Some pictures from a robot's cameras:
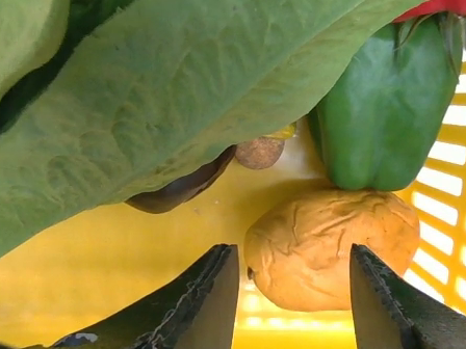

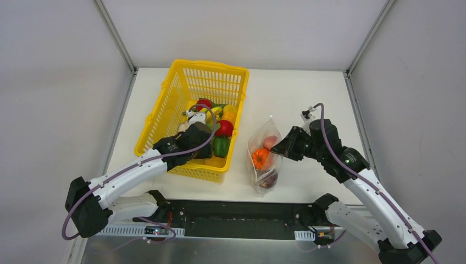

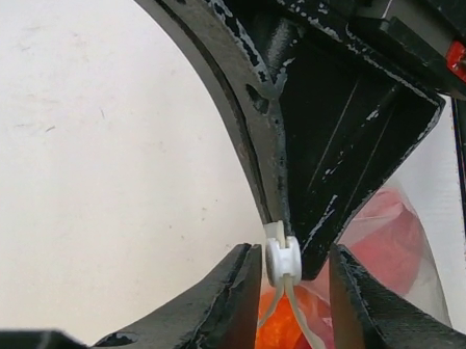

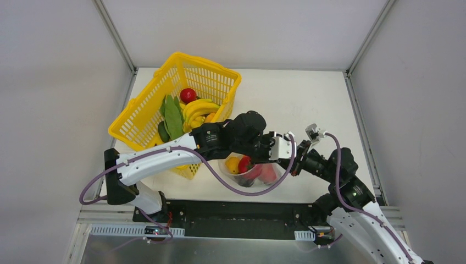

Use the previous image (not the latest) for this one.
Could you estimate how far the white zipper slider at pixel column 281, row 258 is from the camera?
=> Estimated at 0.152 meters.
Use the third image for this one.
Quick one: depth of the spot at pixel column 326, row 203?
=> I'd estimate 0.154 meters.
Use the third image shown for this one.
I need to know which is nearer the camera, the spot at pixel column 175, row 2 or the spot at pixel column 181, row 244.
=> Looks like the spot at pixel column 175, row 2.
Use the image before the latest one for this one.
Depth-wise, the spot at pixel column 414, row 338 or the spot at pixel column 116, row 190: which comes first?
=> Pretty sure it's the spot at pixel column 414, row 338.
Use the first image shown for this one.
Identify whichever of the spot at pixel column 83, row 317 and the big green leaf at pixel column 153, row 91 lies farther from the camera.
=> The spot at pixel column 83, row 317 is more distant.
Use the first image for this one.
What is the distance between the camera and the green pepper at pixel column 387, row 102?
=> Depth: 0.179 meters.
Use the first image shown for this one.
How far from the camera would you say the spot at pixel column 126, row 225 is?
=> Its depth is about 0.245 meters.
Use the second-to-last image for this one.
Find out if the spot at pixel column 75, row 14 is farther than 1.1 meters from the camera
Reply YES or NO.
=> NO
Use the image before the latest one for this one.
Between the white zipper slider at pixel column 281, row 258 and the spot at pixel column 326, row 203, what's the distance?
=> I'd say 0.024 meters.
